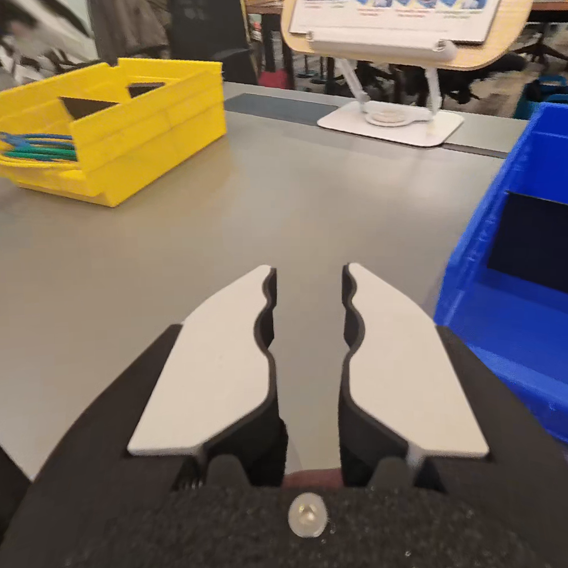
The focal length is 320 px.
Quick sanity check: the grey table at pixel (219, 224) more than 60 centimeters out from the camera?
No.
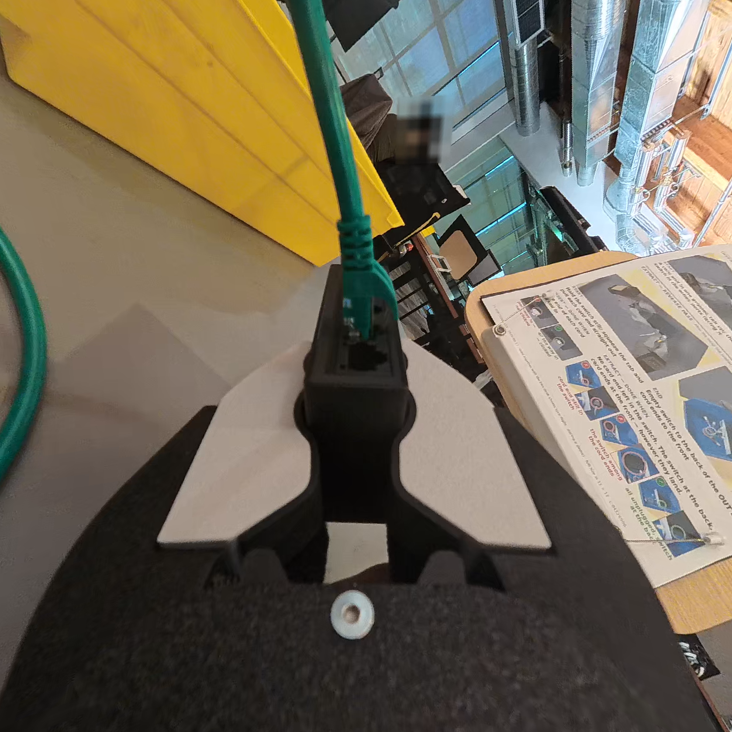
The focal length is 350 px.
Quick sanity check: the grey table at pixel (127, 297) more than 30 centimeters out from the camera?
No.
